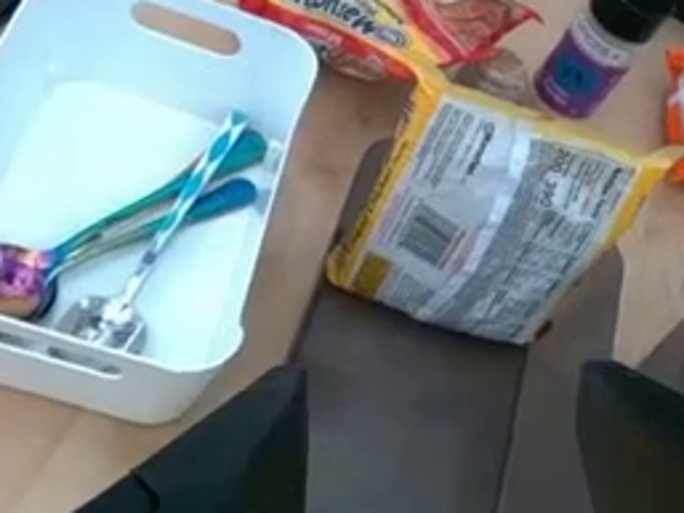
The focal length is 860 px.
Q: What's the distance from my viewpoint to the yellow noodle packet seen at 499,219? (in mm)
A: Roughly 391 millimeters from the viewpoint.
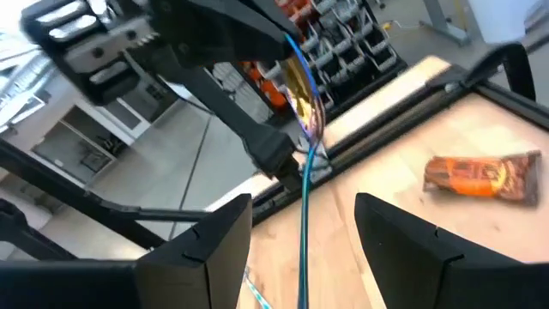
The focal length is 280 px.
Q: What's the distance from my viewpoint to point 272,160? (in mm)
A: Roughly 526 millimeters from the viewpoint.
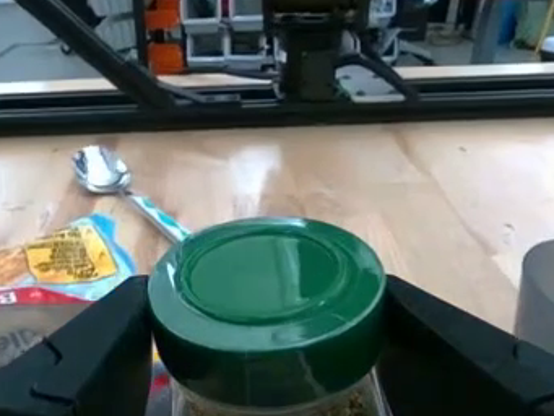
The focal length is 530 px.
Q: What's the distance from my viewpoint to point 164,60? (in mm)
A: Roughly 2401 millimeters from the viewpoint.
